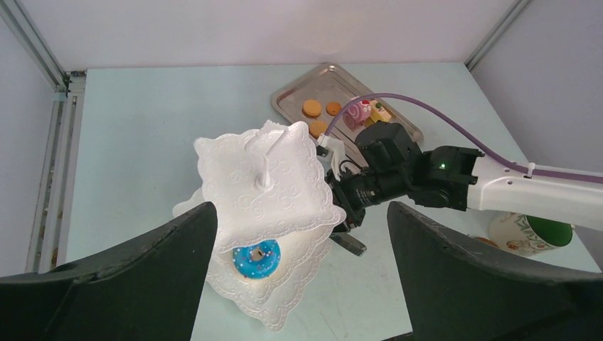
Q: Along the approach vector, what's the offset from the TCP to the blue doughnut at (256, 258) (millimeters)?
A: 92 mm
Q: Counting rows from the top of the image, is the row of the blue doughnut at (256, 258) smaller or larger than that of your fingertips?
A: larger
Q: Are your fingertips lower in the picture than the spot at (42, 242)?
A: no
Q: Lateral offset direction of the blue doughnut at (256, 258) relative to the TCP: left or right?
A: left
